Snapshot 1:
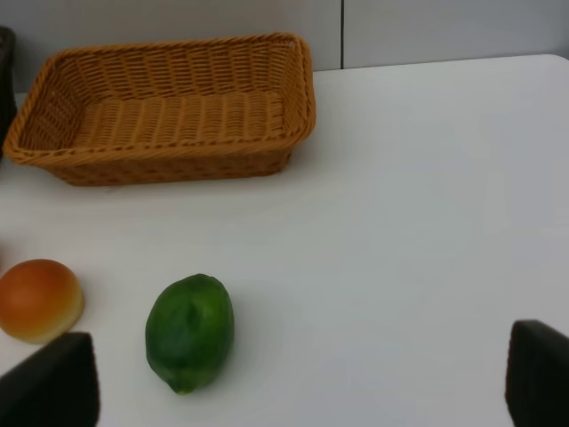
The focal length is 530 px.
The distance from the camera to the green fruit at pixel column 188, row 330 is 373 millimeters.
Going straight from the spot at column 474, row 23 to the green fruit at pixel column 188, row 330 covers 502 millimeters.
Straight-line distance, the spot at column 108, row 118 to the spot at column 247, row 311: 334 millimeters.
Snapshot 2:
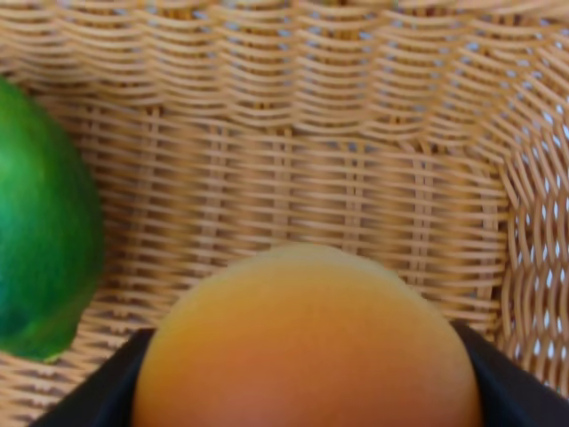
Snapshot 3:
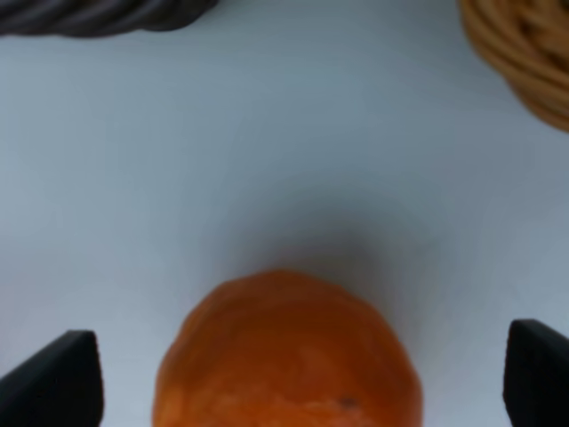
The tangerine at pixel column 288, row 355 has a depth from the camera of 128 millimeters.
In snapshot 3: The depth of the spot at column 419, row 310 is 184 millimeters.
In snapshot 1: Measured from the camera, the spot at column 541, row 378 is 103 millimeters away.
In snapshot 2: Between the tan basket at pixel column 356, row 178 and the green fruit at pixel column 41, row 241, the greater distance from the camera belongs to the tan basket.
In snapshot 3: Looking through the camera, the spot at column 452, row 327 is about 184 millimeters away.
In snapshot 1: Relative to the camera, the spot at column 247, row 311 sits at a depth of 446 millimeters.
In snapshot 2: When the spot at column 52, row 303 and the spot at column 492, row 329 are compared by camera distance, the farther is the spot at column 492, row 329.
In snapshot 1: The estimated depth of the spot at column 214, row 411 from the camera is 390 millimeters.
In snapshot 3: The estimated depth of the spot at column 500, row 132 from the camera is 179 millimeters.
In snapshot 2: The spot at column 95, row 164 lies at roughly 194 millimeters from the camera.
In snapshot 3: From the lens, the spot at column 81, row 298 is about 194 millimeters away.
